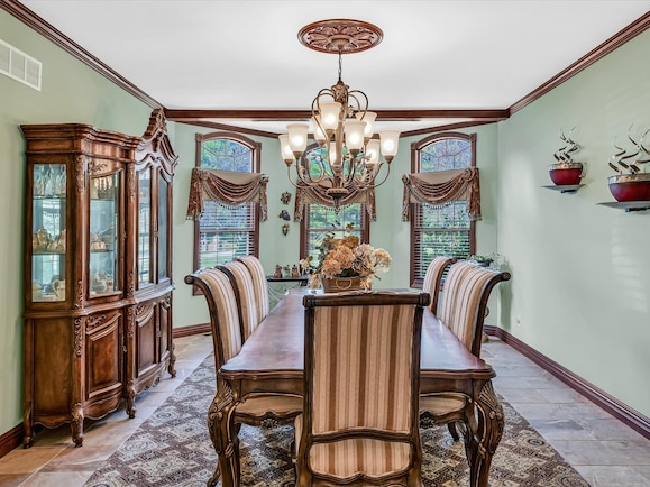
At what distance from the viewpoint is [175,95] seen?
5098 mm

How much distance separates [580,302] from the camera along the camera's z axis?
412 centimetres

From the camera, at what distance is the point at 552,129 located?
462cm

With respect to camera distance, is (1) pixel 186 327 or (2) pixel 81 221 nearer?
(2) pixel 81 221

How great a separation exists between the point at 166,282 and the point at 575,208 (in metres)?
3.69

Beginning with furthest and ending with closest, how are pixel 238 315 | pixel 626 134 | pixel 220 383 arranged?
pixel 626 134 > pixel 238 315 > pixel 220 383

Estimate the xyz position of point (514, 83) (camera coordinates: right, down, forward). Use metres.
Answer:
(1.83, -1.54, 4.66)

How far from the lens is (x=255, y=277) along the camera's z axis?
3641mm

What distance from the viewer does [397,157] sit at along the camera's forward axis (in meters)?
6.84

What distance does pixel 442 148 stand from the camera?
21.7 ft

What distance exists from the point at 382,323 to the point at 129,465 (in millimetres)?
1952

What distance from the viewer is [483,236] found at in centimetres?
622

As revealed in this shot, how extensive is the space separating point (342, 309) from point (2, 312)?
2371 millimetres

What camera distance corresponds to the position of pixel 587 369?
3991 millimetres

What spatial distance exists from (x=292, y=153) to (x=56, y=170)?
1589 mm

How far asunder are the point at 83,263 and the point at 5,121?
3.20 ft

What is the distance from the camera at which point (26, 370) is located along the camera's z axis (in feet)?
10.3

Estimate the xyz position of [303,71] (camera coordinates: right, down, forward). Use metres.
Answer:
(-0.19, -1.53, 4.31)

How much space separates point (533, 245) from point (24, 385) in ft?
15.2

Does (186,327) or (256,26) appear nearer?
(256,26)

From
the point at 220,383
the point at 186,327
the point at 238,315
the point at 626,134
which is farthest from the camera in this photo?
the point at 186,327

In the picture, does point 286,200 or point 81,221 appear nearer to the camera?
point 81,221

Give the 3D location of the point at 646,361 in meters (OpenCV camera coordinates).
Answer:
(2.17, 0.80, 3.25)
